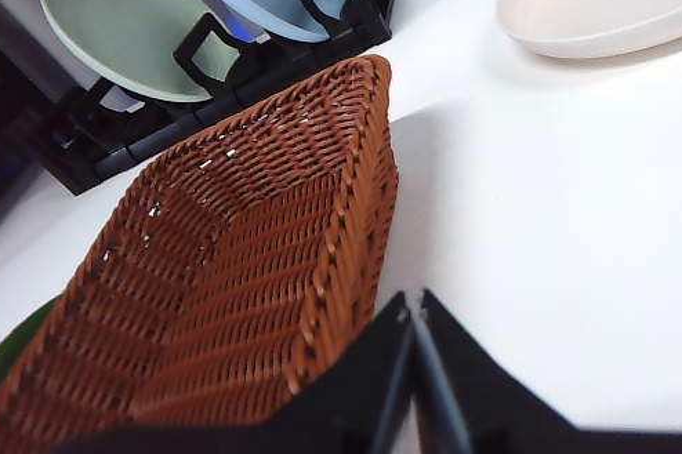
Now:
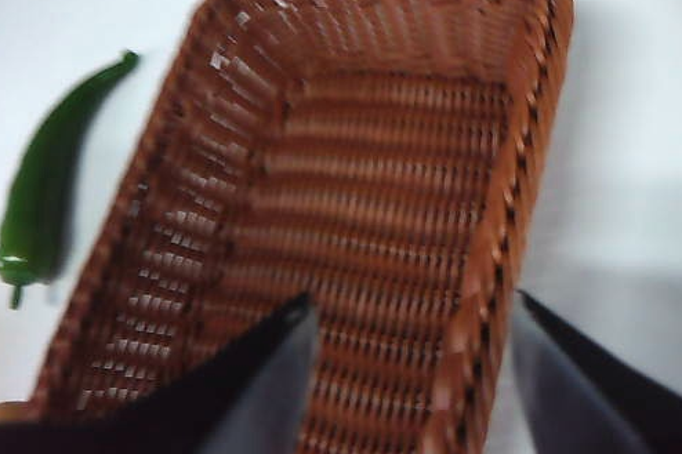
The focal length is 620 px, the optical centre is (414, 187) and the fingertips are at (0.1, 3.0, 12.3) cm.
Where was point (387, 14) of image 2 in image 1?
[277, 139]
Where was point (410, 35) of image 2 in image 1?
[296, 149]
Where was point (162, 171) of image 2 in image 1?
[98, 285]
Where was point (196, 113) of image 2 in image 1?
[133, 245]
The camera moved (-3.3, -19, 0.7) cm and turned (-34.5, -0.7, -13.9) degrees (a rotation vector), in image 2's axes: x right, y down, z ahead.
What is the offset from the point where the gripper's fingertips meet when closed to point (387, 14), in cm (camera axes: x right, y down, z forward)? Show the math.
In image 1: (277, 139)
Lens distortion: small
With the camera's turn undone = (277, 139) rotated by (34.5, 0.7, 13.9) degrees = (321, -355)
Disparity in y = -355 - 14 = -369 px
Pixels from centre = -355 - 187 = -542 px
Depth = (focal length · move down - pixels from centre · move ahead) / disparity = (620 · (-19) - (-542) · 0.7) / (-369) = (-11780 - (-379.4)) / (-369) = -11400.6 / (-369) = 30.9 cm
Right of the camera = (x - centre x) · depth / focal length = (387 - 414) · 30.9 / 620 = -1.3 cm
Down from the camera = (y - centre y) · depth / focal length = (14 - 187) · 30.9 / 620 = -8.6 cm
Offset = (right, down, depth) - fingertips = (-1.3, -8.6, 30.9) - (0.1, 3.0, 12.3) = (-1.4, -11.6, 18.6) cm
Between the fingers? no
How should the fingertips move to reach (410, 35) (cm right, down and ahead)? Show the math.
In image 1: (296, 149)
Lens distortion: small
With the camera's turn undone = (296, 149) rotated by (34.5, 0.7, 13.9) degrees = (343, -332)
Disparity in y = -332 - 35 = -367 px
Pixels from centre = -332 - 187 = -519 px
Depth = (focal length · move down - pixels from centre · move ahead) / disparity = (620 · (-19) - (-519) · 0.7) / (-367) = (-11780 - (-363.3)) / (-367) = -11416.7 / (-367) = 31.1 cm
Right of the camera = (x - centre x) · depth / focal length = (410 - 414) · 31.1 / 620 = -0.2 cm
Down from the camera = (y - centre y) · depth / focal length = (35 - 187) · 31.1 / 620 = -7.6 cm
Offset = (right, down, depth) - fingertips = (-0.2, -7.6, 31.1) - (0.1, 3.0, 12.3) = (-0.3, -10.6, 18.8) cm
Between the fingers? no
